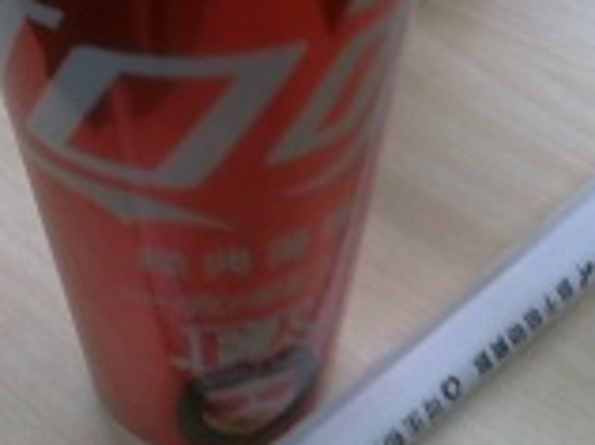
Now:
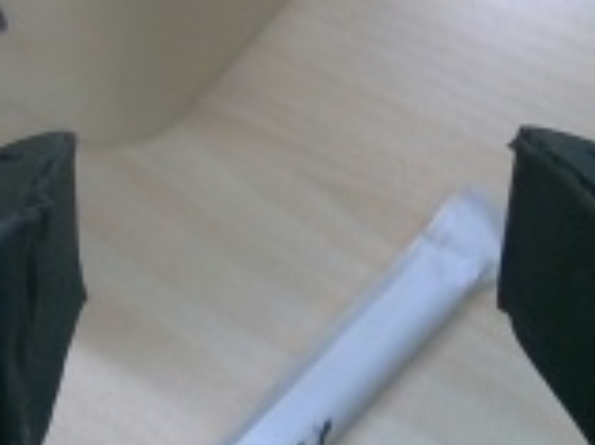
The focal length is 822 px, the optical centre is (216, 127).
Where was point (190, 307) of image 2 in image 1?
[436, 169]
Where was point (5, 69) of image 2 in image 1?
out of view
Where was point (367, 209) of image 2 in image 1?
out of view
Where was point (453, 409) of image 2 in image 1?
out of view
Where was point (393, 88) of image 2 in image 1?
out of view
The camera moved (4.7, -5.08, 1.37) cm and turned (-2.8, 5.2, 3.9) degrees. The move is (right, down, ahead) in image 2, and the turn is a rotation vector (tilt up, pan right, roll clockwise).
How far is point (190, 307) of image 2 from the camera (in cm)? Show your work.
In image 1: (436, 169)
Lens distortion: small
Corrected for the turn = (436, 169) rotated by (2.8, -5.2, -3.9) degrees = (359, 116)
Disparity in y = 116 - 307 = -191 px
Pixels from centre = 116 - 127 = -11 px
Depth = (focal length · move down - pixels from centre · move ahead) / disparity = (822 · (-5.08) - (-11) · 1.37) / (-191) = (-4175.76 - (-15.07)) / (-191) = -4160.69 / (-191) = 21.8 cm
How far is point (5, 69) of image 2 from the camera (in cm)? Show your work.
In image 1: out of view, so can't triangulate
Depth by eye ≈ 23.8 cm
